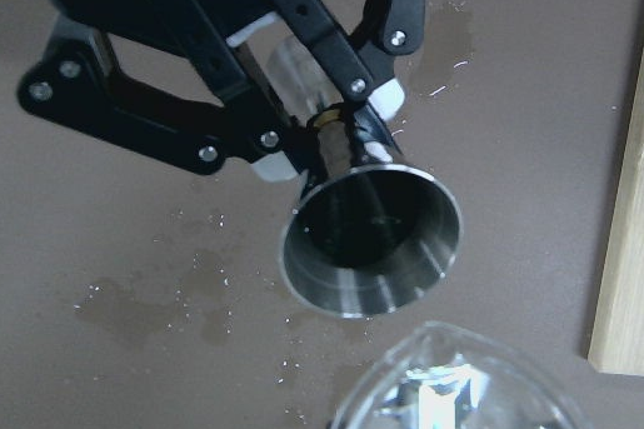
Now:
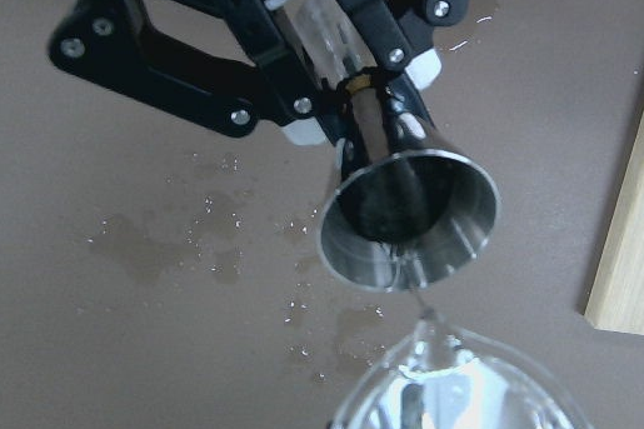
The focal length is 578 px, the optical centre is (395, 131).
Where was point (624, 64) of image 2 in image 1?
[602, 100]
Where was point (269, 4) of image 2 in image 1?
[230, 41]
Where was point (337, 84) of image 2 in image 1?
[306, 121]
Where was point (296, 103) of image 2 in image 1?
[263, 137]
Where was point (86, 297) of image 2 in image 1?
[73, 365]
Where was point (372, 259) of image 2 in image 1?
[338, 285]
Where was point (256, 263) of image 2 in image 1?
[246, 321]
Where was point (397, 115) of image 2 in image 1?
[362, 143]
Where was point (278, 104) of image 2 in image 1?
[247, 141]
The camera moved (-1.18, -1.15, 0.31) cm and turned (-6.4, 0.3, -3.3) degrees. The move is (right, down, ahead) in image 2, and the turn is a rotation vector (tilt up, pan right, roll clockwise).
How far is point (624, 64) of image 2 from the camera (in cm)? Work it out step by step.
Same point in image 1: (602, 100)
Lens distortion: small
With the camera's turn undone = (602, 100) rotated by (6.4, -0.3, 3.3) degrees = (604, 47)
Parallax in x = 604 - 624 = -20 px
Pixels from centre = 604 - 395 = 209 px
Depth = (focal length × move right - pixels from centre × move ahead) / parallax = (578 × (-1.18) - 209 × 0.31) / (-20) = (-682.04 - 64.79) / (-20) = -746.83 / (-20) = 37.3 cm
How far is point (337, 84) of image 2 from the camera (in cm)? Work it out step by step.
Same point in image 1: (306, 121)
Lens distortion: small
With the camera's turn undone = (306, 121) rotated by (6.4, -0.3, 3.3) degrees = (305, 51)
Parallax in y = 51 - 84 = -33 px
Pixels from centre = 51 - 131 = -80 px
Depth = (focal length × move down - pixels from centre × move ahead) / parallax = (578 × (-1.15) - (-80) × 0.31) / (-33) = (-664.7 - (-24.8)) / (-33) = -639.9 / (-33) = 19.4 cm
